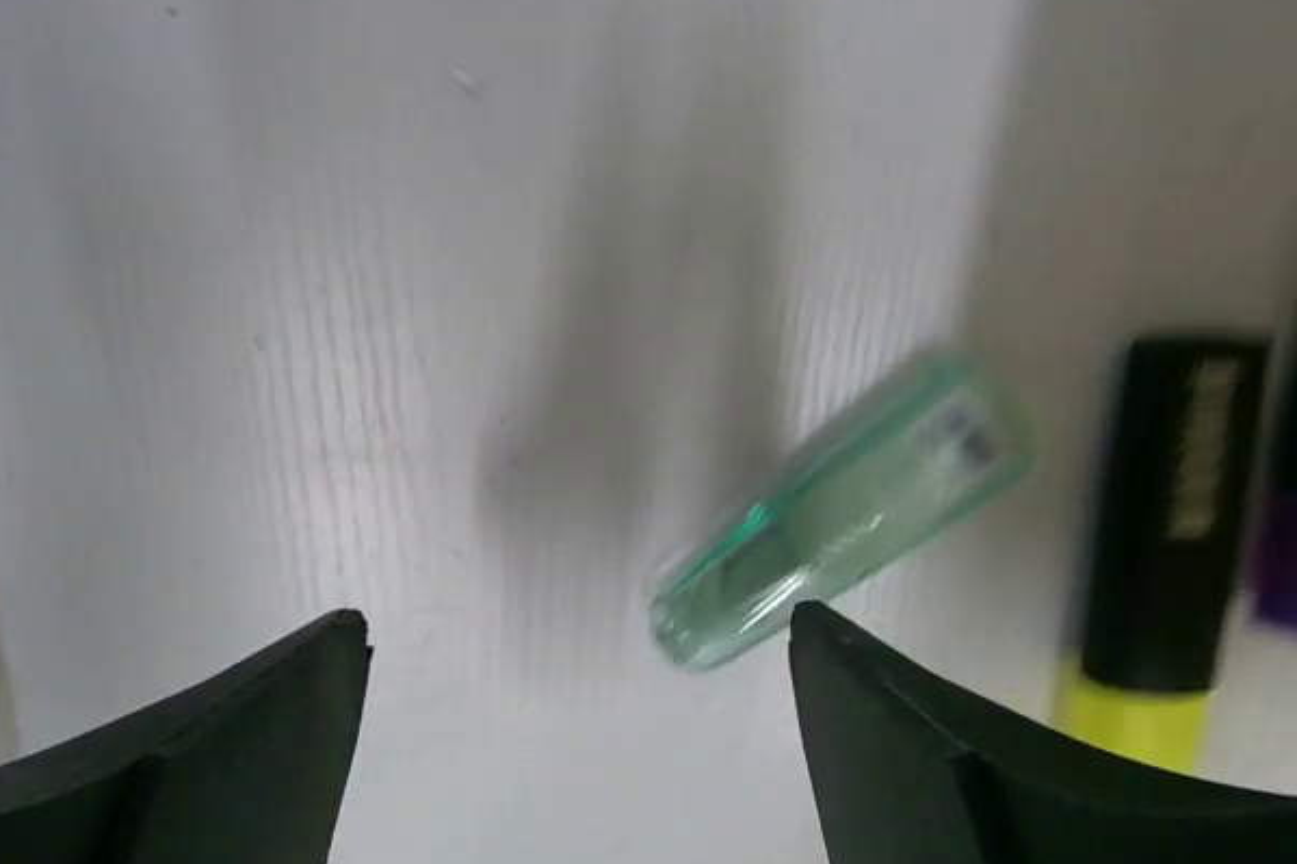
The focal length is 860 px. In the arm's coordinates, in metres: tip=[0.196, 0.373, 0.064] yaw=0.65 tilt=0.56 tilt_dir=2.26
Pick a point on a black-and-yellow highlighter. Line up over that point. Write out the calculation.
Black-and-yellow highlighter: pixel (1157, 572)
Where the gripper would land: (588, 549)
Gap right in the picture ≈ 0.112 m
Gap up in the picture ≈ 0.000 m
Picture right, in the arm's axes = (cos(yaw), sin(yaw)) = (cos(0.65), sin(0.65)) = (0.796, 0.605)
Picture up, in the arm's axes = (-sin(yaw), cos(yaw)) = (-0.605, 0.796)
Move = gap right × picture right + gap up × picture up = 0.112 × (0.796, 0.605) + 0.000 × (-0.605, 0.796) = (0.089, 0.068) m
Goal = tip + move = (0.196, 0.373) + (0.089, 0.068) = (0.285, 0.441) m
Length of the move = √(0.089² + 0.068²) = 0.112 m
Lined up before moving (within 0.02 m)? 0.112 ≥ 0.02, so no
